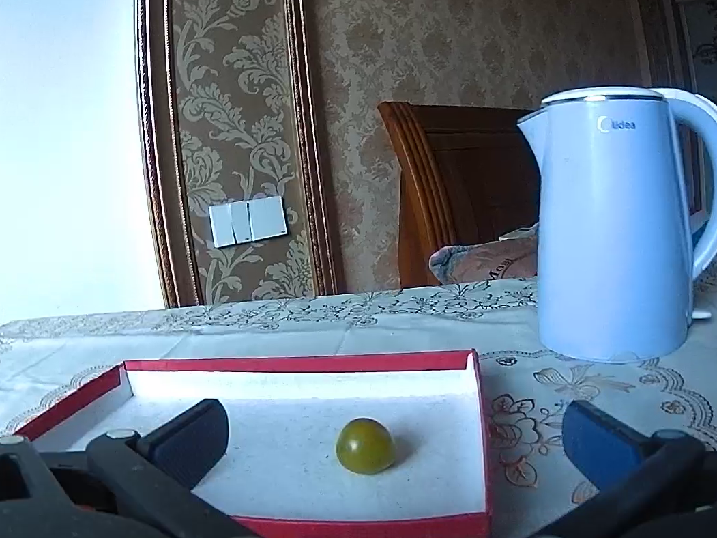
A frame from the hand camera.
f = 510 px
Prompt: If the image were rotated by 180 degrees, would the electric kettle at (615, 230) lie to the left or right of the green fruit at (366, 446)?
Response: left

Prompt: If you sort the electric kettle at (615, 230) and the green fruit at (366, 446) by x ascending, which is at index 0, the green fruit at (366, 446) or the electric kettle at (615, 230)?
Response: the green fruit

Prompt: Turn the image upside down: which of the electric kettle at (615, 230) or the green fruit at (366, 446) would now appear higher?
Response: the green fruit

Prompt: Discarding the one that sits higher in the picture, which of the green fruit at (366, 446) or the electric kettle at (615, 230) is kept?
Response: the green fruit

